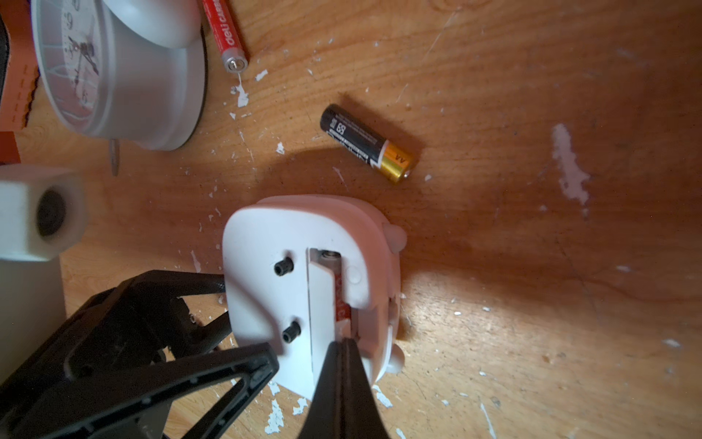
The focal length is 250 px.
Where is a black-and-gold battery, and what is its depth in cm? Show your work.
Location: (362, 141)
Opposite edges: (322, 115), (409, 173)
Size in the image = √((409 − 322)² + (173 − 115)²) = 105 px
Real size ≈ 4.9 cm
Distance from the camera = focal length × real size / size in the image = 250 × 4.9 / 105 = 11.7 cm
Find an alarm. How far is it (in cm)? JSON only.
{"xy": [120, 53], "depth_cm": 13.4}
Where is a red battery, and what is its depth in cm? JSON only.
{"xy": [218, 14], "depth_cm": 14.4}
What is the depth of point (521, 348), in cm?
10.7
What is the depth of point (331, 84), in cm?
13.0
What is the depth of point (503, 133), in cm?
9.8
